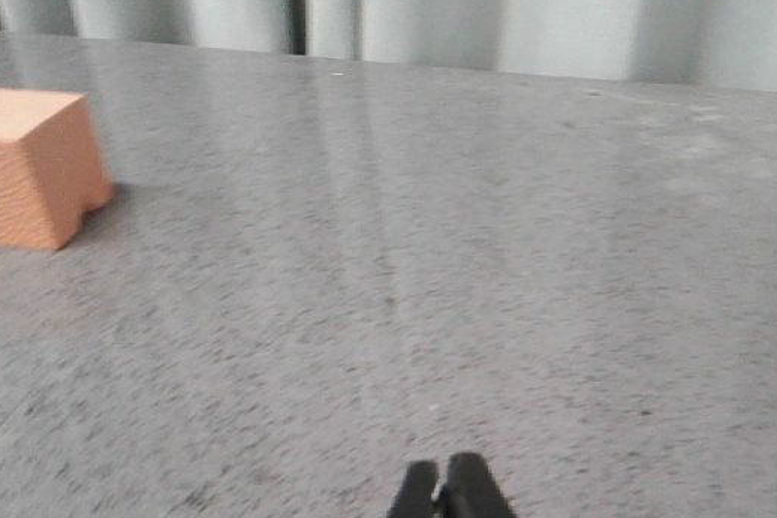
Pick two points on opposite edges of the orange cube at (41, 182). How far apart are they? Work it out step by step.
Physical size ≈ 8.1 cm
Edges: (41, 90), (41, 249)
Size in the image = 249 − 90 = 159 px
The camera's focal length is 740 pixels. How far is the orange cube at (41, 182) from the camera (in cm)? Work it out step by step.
Depth = focal length × physical size / size in the image = 740 × 8.1 / 159 = 37.7 cm
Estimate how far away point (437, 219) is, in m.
0.412
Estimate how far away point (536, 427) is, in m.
0.279
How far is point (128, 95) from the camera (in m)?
0.548
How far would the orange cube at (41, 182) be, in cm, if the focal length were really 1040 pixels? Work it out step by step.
Depth = focal length × physical size / size in the image = 1040 × 8.1 / 159 = 53.0 cm
